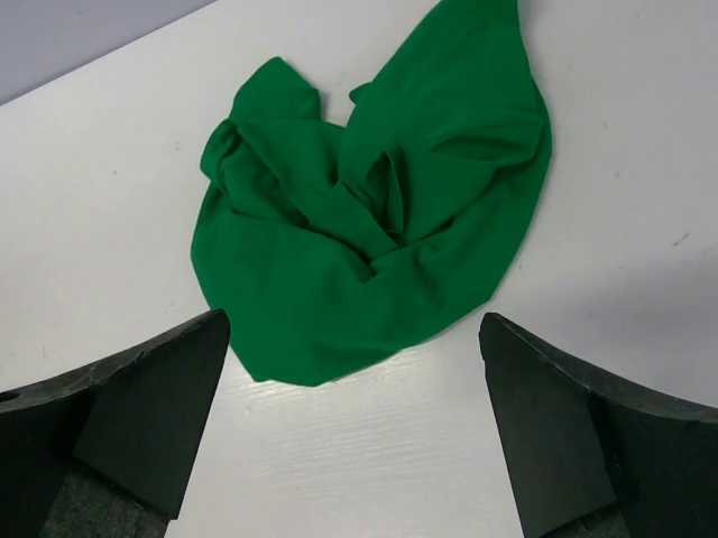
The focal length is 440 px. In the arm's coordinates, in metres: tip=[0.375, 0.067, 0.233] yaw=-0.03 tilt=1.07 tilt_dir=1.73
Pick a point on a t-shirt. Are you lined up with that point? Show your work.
T-shirt: at (369, 224)
Going straight down, the gripper lands at: (449, 332)
Gap right in the image ≈ -0.057 m
Gap up in the image ≈ 0.084 m
Image right, in the arm's axes = (cos(yaw), sin(yaw)) = (cos(-0.03), sin(-0.03)) = (1.000, -0.030)
Image up, in the arm's axes = (-sin(yaw), cos(yaw)) = (0.030, 1.000)
Move = gap right × image right + gap up × image up = -0.057 × (1.000, -0.030) + 0.084 × (0.030, 1.000) = (-0.054, 0.086) m
Target = tip + move = (0.375, 0.067) + (-0.054, 0.086) = (0.321, 0.153) m
Distance to move = √((-0.054)² + 0.086²) = 0.102 m
Lined up (within 0.02 m)? 0.102 ≥ 0.02, so no
